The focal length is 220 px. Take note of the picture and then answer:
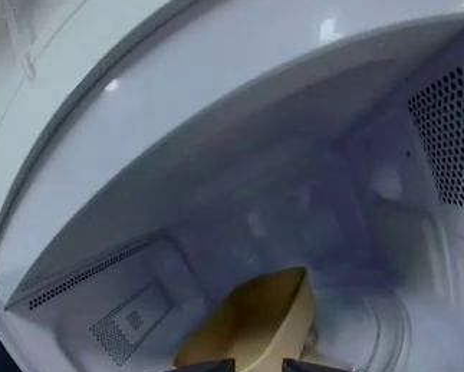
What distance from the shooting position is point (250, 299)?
257 millimetres

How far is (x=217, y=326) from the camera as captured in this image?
21.6 centimetres

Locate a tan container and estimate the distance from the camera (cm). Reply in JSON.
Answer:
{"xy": [258, 313], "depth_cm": 24.1}

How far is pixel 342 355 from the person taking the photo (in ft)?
0.44

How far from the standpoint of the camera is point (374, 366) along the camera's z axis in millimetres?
108

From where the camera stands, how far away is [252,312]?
0.25 metres
